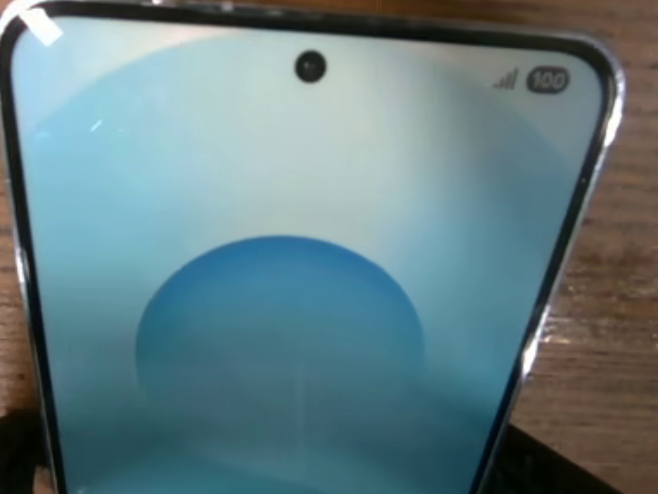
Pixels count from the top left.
What's the camera's distance to the phone at [297, 284], in cm? 7.2 centimetres or so.
Report the depth value at the surface at [49, 101]. [cm] The depth is 5.9 centimetres.
In three-dimensional space, how far apart are the surface at [351, 69] and the phone at [297, 284], in cm? Roughly 2.7 centimetres.
How far does the surface at [190, 171] lie from the point of view of this shot, in cm? Its depth is about 6.4 centimetres.
Of the surface at [613, 215] and the surface at [101, 68], which sits deeper in the scene? It would be the surface at [613, 215].
Can you tell how much farther the camera is from the surface at [291, 418] than from the surface at [351, 69], in cm? About 2.0 centimetres further away.
